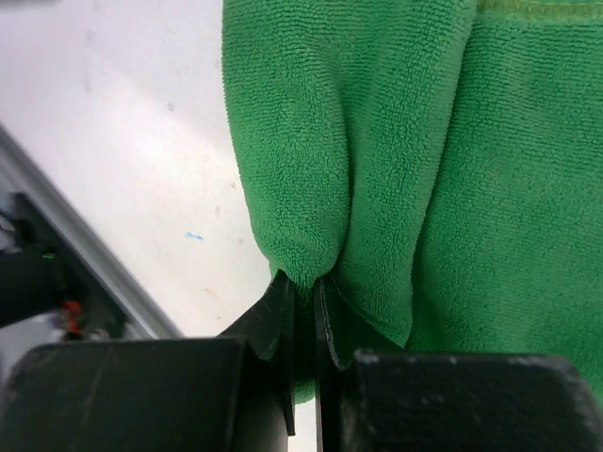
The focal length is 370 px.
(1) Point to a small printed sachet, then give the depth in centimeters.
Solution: I can't tell, because I don't see any small printed sachet.
(2) Tell me how far into the scene point (497, 301) sits, measured from the camera. (Unit: centimeters)
Solution: About 12.6 cm.
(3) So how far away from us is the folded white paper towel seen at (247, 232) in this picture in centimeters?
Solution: I'd need a view that shows the folded white paper towel, and this one doesn't.
(4) Is point (194, 180) more distant from the camera than 13 cm? Answer yes or no.
Solution: yes
